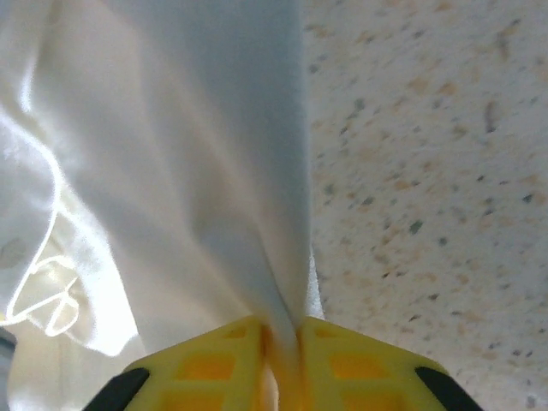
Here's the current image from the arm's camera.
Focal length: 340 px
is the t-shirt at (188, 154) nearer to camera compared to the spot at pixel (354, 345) No.
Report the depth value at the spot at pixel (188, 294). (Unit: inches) 4.8 in.
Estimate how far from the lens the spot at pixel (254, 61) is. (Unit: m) 0.085 m.
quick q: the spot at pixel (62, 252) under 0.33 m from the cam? Yes.
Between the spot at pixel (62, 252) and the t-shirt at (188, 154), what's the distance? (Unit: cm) 8.2 cm.
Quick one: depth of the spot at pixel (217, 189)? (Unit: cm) 10.3 cm.
